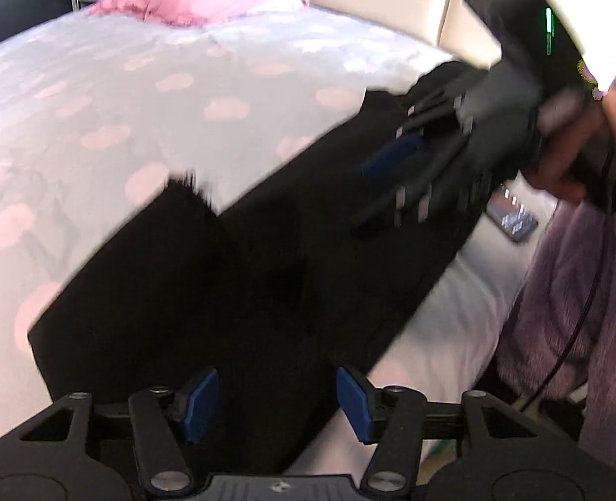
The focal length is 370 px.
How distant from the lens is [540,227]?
39.6 centimetres

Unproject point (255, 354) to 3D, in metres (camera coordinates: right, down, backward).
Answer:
(-0.033, 0.067, -0.229)

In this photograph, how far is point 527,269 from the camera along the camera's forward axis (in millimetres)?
339

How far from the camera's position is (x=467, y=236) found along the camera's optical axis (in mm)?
354

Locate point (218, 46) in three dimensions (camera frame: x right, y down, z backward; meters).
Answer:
(-0.170, -0.413, -0.643)

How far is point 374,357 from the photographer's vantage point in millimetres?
254

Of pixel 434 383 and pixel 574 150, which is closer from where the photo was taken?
pixel 574 150

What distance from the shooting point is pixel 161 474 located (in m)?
0.056

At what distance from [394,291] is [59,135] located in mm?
461

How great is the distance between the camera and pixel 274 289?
0.258m

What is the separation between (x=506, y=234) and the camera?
0.372 metres

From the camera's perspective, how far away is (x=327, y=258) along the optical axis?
28.4 cm

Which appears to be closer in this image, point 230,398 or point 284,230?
point 230,398

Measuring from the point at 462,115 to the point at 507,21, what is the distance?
0.074 m

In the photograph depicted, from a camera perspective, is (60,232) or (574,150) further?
(60,232)

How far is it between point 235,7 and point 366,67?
468 millimetres

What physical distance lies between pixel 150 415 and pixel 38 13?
2.479m

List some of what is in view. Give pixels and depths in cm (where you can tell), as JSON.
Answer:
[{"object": "bed", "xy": [81, 119], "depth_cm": 43.0}, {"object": "black garment", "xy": [229, 277]}]
